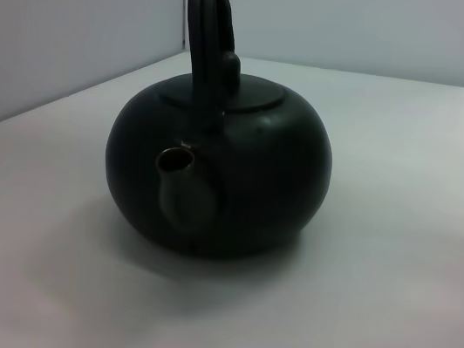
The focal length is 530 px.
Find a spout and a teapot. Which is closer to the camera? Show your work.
Spout: at (188, 203), depth ≈ 23.2 cm
Teapot: at (220, 152), depth ≈ 26.1 cm
Compare the depths: 23.2 < 26.1
Answer: spout
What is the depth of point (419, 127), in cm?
51.6
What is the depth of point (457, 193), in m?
0.390
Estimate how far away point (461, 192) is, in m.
0.390
